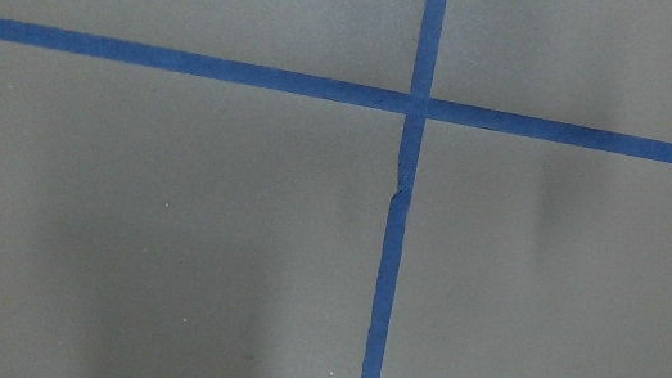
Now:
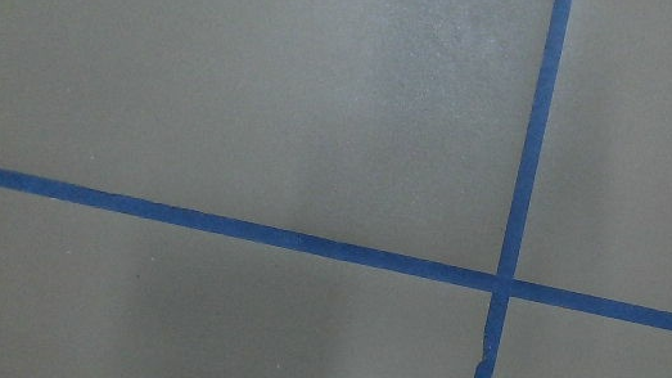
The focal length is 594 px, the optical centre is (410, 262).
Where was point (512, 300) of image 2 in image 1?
[428, 122]
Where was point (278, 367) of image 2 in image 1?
[168, 206]
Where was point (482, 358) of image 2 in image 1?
[397, 189]
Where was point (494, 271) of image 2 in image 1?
[407, 90]
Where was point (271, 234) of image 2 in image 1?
[147, 54]
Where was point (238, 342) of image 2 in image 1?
[120, 180]
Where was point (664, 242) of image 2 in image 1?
[599, 52]
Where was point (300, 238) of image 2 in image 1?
[181, 57]
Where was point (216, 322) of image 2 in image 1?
[93, 157]
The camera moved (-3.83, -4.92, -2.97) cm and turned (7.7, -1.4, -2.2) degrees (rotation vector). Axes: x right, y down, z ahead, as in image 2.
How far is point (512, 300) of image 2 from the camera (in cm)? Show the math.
Same point in image 1: (428, 122)
Lens distortion: small
Corrected for the turn = (428, 122) rotated by (-7.7, 1.4, 2.2) degrees = (446, 205)
Disparity in y = 205 - 300 = -95 px
Pixels from centre = 205 - 262 = -57 px
Depth = (focal length × move down - pixels from centre × move ahead) / disparity = (594 × (-4.92) - (-57) × (-2.97)) / (-95) = (-2922.48 - 169.29) / (-95) = -3091.77 / (-95) = 32.5 cm
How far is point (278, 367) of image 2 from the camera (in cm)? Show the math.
Same point in image 1: (168, 206)
Lens distortion: small
Corrected for the turn = (168, 206) rotated by (-7.7, 1.4, 2.2) degrees = (187, 277)
Disparity in x = 187 - 278 = -91 px
Pixels from centre = 187 - 410 = -223 px
Depth = (focal length × move right - pixels from centre × move ahead) / disparity = (594 × (-3.83) - (-223) × (-2.97)) / (-91) = (-2275.02 - 662.31) / (-91) = -2937.33 / (-91) = 32.3 cm
